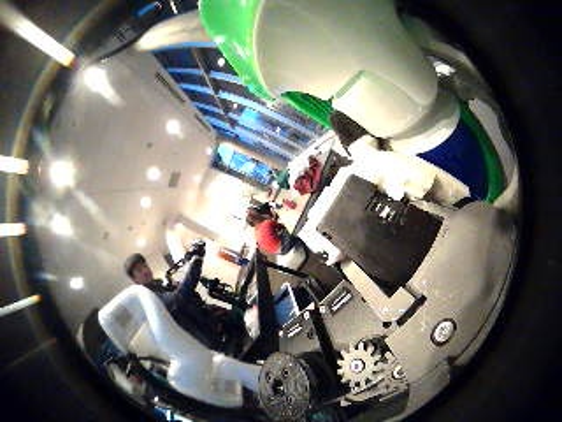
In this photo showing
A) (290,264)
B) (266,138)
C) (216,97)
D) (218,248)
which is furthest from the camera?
(218,248)

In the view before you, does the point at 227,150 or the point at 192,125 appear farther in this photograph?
the point at 227,150

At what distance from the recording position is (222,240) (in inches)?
224.84

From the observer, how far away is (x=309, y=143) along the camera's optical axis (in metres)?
3.768

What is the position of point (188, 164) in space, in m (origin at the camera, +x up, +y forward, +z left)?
(1.681, 4.365, 3.518)

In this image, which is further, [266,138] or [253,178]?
[253,178]

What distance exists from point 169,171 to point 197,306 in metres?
4.573

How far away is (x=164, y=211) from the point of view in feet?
12.529

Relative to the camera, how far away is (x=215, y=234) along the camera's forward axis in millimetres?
5665

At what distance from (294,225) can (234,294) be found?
837 millimetres

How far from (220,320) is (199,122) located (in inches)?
223.10

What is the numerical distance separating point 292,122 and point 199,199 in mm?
5286

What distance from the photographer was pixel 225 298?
3.004ft

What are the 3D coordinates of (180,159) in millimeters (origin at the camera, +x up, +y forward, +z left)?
(1705, 3786, 3489)

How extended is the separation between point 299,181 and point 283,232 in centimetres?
83.7

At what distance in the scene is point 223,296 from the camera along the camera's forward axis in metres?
0.921

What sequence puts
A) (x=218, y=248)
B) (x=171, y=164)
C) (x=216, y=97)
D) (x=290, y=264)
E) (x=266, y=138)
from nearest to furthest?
(x=290, y=264), (x=216, y=97), (x=171, y=164), (x=266, y=138), (x=218, y=248)

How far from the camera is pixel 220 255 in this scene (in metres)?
5.578

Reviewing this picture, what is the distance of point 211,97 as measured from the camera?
9.891 ft

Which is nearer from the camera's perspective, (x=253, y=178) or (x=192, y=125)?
(x=192, y=125)

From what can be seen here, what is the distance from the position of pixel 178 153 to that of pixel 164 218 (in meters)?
2.404

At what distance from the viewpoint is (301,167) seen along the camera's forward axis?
4.478ft

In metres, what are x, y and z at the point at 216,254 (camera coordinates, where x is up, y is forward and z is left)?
(-2.108, 5.550, 2.881)
